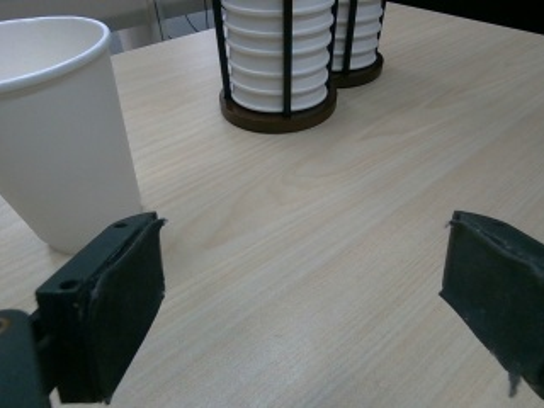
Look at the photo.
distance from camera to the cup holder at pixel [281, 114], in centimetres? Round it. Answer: 29 cm
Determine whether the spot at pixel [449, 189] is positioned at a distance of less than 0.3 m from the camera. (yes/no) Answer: yes
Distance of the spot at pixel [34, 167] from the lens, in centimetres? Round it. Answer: 16 cm
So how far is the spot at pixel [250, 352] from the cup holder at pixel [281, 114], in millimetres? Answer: 190 mm
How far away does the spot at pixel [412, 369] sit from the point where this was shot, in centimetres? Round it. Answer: 16 cm
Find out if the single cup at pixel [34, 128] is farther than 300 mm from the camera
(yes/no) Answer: no
